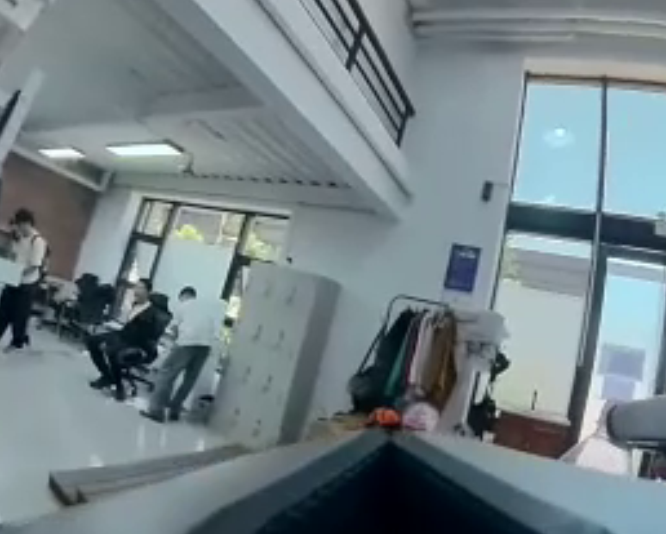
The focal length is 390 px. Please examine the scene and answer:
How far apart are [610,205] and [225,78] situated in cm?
367.0

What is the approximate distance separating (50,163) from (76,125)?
193.5 cm

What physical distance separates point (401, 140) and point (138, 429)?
12.706 ft

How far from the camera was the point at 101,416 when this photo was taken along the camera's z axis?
3.216 metres

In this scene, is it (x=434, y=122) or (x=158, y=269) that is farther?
(x=158, y=269)

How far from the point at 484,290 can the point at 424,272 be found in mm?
606

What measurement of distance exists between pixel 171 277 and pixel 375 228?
3240 millimetres

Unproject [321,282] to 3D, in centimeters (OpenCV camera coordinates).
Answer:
(-11.5, 15.3, 381.0)

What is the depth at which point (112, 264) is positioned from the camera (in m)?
5.423

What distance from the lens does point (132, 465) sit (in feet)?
7.985

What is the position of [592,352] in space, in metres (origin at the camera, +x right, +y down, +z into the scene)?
(2.361, 0.829, 3.105)

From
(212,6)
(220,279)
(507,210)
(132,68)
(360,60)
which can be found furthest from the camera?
(220,279)

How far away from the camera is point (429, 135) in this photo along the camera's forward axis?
4.040m

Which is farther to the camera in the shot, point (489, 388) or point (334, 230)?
point (334, 230)

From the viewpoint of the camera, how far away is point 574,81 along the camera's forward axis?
3.654 meters

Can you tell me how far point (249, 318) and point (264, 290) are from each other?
1.099 feet

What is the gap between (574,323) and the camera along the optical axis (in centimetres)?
323.6

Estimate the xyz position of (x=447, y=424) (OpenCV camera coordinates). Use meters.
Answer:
(0.975, 1.394, 3.208)

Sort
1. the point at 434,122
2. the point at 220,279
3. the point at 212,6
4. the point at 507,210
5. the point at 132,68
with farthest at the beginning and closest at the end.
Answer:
the point at 220,279 → the point at 434,122 → the point at 507,210 → the point at 132,68 → the point at 212,6

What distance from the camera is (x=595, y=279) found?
125.79 inches

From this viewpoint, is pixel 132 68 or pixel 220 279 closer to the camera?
pixel 132 68

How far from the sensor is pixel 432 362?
2.976 meters

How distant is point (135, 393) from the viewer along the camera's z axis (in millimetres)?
4135
